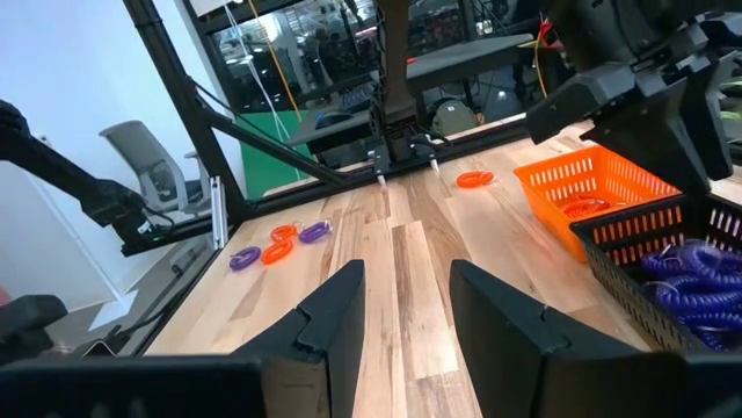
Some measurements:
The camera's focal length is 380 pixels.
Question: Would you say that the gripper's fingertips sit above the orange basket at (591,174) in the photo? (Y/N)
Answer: N

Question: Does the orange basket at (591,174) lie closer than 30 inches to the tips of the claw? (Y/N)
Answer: Y

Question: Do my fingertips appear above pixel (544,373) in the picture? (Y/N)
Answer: Y

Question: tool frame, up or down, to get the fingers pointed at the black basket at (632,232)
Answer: down

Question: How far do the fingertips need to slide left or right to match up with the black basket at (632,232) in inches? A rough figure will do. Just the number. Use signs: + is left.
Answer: -8

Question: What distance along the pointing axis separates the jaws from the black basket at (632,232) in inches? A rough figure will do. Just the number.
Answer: 8

